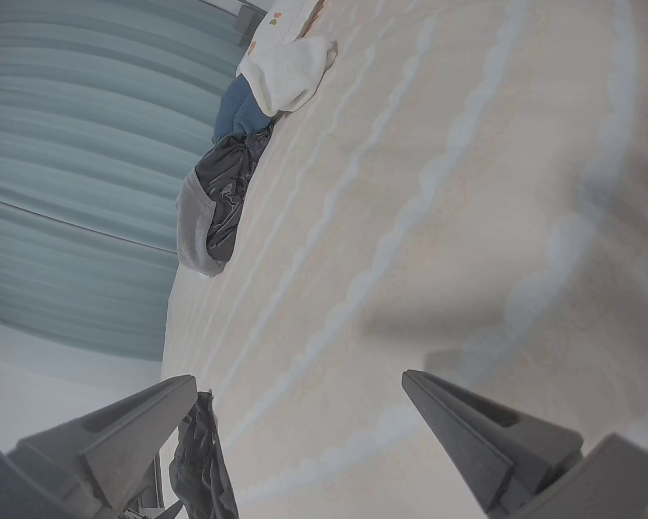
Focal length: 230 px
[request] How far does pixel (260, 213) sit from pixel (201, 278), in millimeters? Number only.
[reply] 353
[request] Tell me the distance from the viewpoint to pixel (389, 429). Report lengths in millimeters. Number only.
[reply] 100
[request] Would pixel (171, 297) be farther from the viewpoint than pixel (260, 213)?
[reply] Yep.
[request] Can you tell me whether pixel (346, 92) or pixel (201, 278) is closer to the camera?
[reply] pixel (346, 92)
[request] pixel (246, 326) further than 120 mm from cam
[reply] Yep.
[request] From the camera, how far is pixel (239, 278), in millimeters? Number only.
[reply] 319
